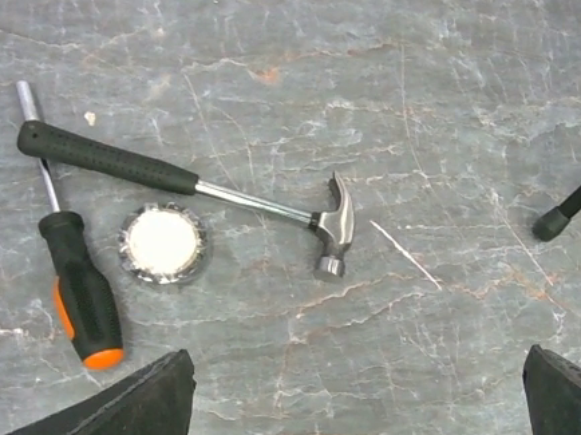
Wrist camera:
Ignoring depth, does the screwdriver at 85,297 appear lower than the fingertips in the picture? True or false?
False

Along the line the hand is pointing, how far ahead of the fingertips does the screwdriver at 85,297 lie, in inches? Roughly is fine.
5 in

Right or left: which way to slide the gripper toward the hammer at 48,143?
Left

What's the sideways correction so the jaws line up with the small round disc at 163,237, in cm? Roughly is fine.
12 cm to the left

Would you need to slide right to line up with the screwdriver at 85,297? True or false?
False

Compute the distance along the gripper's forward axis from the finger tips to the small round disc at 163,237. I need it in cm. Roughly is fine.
17 cm

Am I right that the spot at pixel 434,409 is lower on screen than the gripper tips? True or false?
True

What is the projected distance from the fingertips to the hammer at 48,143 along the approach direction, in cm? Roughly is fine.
21 cm

